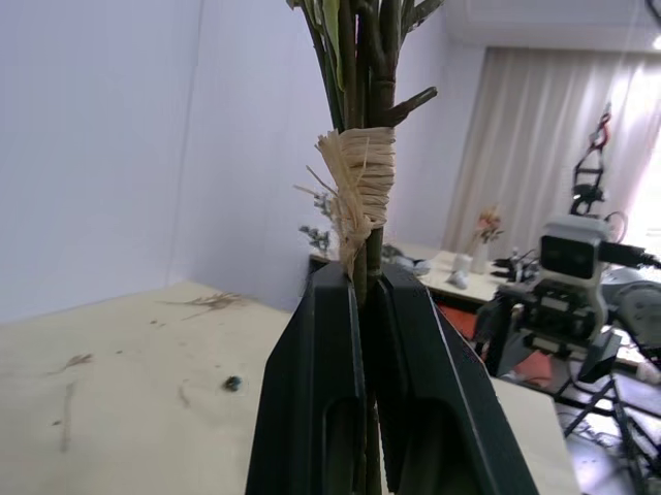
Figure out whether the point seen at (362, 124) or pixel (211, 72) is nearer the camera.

The point seen at (362, 124).

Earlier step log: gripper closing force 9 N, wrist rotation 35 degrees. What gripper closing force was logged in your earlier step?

The logged gripper closing force was 9 N.

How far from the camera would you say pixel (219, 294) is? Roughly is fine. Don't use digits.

Eighty centimetres.

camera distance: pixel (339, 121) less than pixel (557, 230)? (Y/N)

Y.

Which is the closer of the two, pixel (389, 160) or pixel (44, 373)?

Pixel (389, 160).

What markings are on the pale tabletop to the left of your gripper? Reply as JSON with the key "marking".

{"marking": "brownish smudges and streaks"}

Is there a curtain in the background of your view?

Yes, on the right.

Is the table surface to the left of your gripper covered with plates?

No, there are no plates.

